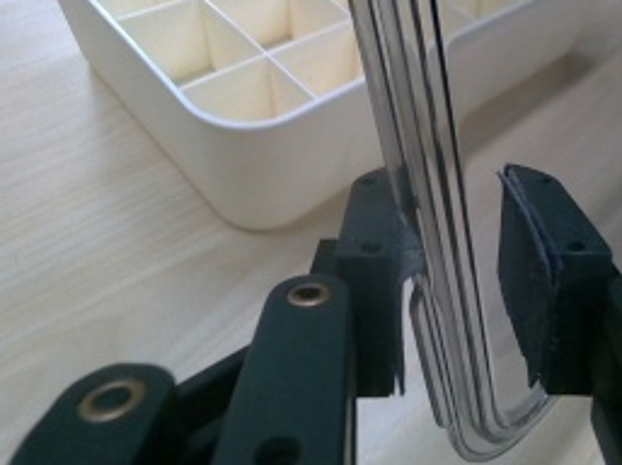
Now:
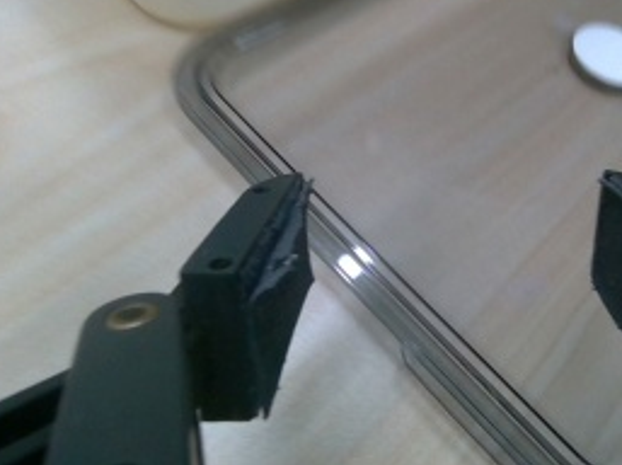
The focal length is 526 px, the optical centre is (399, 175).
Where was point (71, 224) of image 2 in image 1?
hidden
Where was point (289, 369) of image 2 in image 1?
out of view
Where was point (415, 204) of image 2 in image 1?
hidden
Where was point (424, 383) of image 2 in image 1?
out of view
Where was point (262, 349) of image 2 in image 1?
on the gripper
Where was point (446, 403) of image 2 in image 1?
out of view
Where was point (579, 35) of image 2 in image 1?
hidden
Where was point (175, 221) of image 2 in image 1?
hidden
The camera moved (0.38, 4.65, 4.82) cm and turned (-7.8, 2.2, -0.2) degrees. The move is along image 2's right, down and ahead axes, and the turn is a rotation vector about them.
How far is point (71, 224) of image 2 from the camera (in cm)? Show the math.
In image 1: hidden, so can't triangulate
Estimated depth ≈ 14.9 cm
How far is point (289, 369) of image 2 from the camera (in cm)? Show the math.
In image 1: out of view, so can't triangulate
Estimated depth ≈ 13.8 cm
